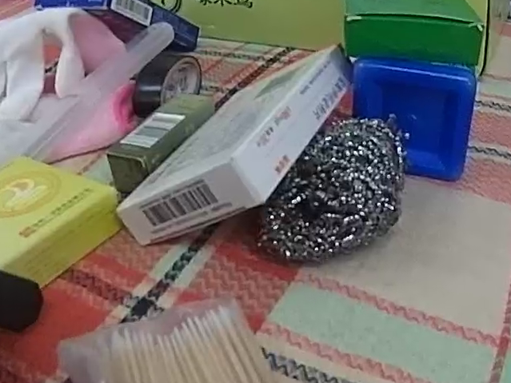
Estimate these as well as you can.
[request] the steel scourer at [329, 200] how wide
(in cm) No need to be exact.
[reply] 4 centimeters.
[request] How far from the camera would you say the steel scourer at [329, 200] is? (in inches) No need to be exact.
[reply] 8 inches.
